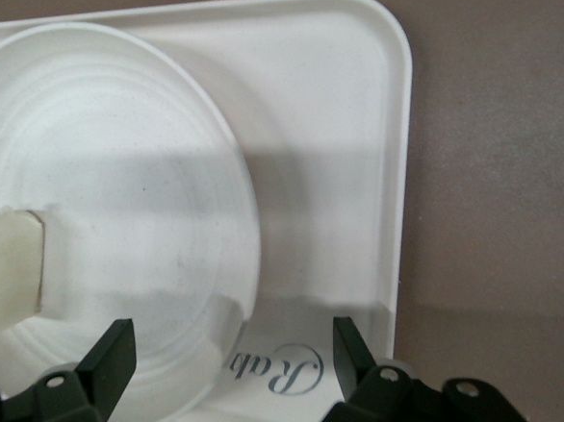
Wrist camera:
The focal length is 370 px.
[request] To place the plate at 79,126 at the horizontal centre of the image, should we move it left or right?
1. left
2. right
[reply] 2.
[request] Where the plate at 79,126 currently is, that's where the tray at 306,71 should go; what's the move in the camera's left/right, up/down and forward/back directions?
1. 12.1 cm left, 1.8 cm down, 3.7 cm forward
2. 12.1 cm right, 1.8 cm down, 3.7 cm forward
[reply] 1.
